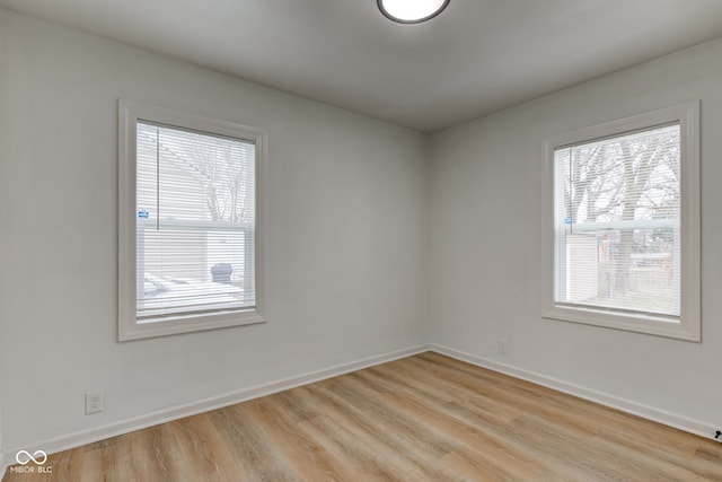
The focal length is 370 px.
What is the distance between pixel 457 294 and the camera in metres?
4.11

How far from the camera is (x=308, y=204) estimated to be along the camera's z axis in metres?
3.40

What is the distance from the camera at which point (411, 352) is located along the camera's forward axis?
4.21 m

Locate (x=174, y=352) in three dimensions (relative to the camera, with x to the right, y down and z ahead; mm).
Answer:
(-1361, 814, 2672)

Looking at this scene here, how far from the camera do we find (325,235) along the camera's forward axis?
11.6ft

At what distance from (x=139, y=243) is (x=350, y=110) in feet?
7.41

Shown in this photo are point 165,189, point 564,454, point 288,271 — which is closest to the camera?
point 564,454

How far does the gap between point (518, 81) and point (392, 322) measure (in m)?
2.64

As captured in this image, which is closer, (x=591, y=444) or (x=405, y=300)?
(x=591, y=444)

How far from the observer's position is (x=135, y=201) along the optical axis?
2508 millimetres

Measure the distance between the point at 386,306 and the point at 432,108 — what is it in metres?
2.11

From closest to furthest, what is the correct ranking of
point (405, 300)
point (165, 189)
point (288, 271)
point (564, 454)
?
point (564, 454)
point (165, 189)
point (288, 271)
point (405, 300)

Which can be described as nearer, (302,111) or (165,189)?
(165,189)

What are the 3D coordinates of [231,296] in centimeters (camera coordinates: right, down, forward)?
(-105, 45, 298)

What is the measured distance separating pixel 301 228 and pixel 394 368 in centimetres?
172

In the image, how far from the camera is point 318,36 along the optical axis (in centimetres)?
239

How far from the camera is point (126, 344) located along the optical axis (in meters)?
2.49

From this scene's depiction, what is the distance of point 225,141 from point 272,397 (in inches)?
83.6

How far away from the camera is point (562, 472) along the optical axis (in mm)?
2051

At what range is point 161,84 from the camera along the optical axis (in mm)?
2633

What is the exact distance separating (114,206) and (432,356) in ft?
11.0

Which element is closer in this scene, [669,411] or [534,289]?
[669,411]

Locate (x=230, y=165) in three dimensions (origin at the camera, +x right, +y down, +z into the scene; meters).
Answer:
(-1.05, -0.61, 2.96)
